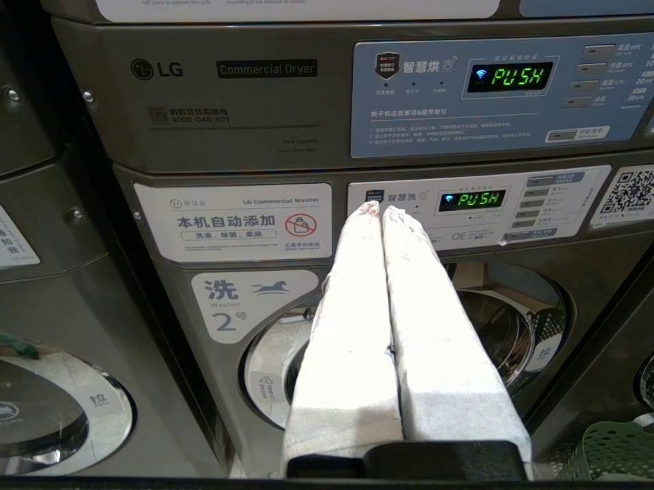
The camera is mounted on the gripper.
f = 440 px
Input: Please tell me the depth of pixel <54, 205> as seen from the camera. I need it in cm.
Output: It's roughly 45.6 centimetres from the lens.
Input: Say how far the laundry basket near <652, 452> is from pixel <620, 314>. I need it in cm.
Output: I get 48.5 centimetres.
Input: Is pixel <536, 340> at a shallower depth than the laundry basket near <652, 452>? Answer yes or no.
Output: Yes
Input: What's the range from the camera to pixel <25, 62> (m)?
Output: Roughly 0.375 metres from the viewpoint.
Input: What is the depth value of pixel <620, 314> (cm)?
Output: It's about 73.4 centimetres away.
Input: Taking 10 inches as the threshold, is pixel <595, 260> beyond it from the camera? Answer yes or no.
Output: Yes
